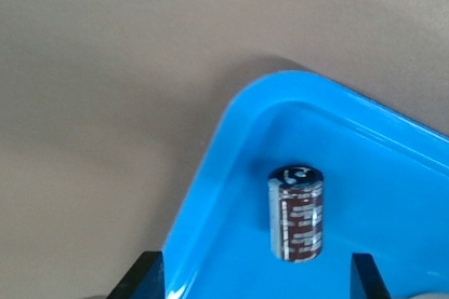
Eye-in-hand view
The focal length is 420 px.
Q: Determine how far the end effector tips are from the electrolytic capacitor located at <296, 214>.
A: 5.8cm
